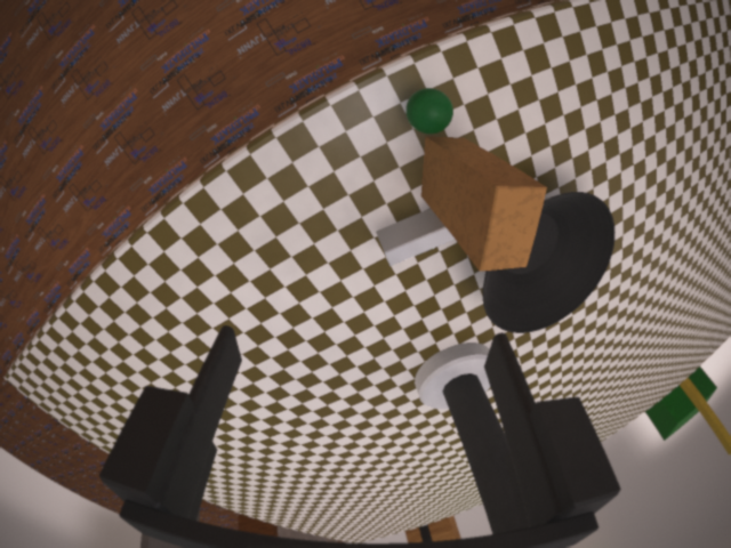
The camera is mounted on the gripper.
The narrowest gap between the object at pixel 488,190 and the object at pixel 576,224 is 21 mm.
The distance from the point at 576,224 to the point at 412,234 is 146 mm.
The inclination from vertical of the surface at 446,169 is 0 degrees.
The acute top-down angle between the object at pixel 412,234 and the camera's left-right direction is 21 degrees.
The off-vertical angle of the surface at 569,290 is 39 degrees.
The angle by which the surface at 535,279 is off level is 46 degrees.
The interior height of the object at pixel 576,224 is 38 mm.
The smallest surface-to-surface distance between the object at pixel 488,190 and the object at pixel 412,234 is 5 mm.
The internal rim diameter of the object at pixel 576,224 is 125 mm.
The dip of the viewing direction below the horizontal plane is 54 degrees.
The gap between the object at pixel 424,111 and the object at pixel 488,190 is 5 mm.
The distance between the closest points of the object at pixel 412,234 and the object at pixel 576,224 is 22 mm.
